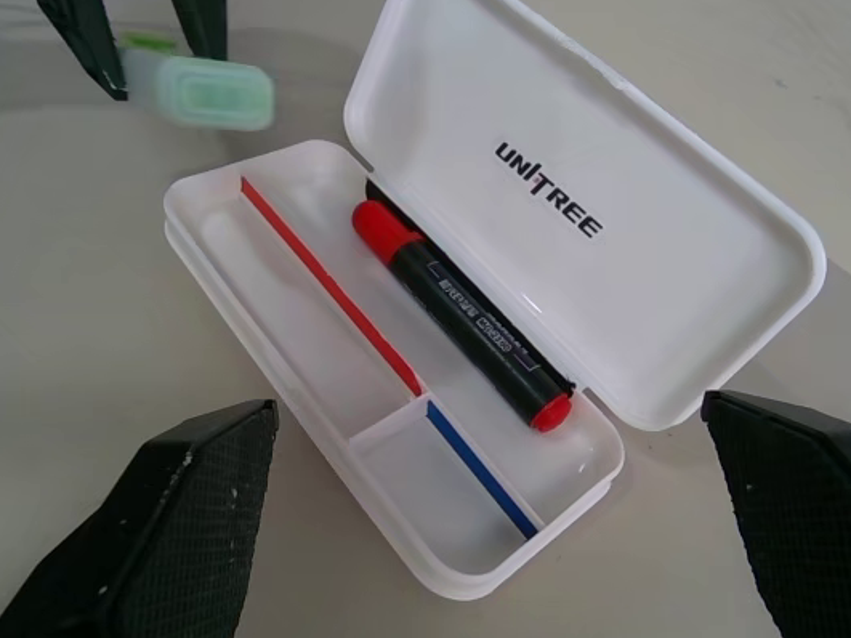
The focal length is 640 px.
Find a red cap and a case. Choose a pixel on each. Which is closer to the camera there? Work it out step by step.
Red cap: at (375, 223), depth ~ 28.1 cm
Case: at (638, 257), depth ~ 24.3 cm
Compare the depths: 24.3 < 28.1
Closer: case
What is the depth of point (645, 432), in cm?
26.0
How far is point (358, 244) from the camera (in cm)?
29.1
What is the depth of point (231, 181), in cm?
28.5
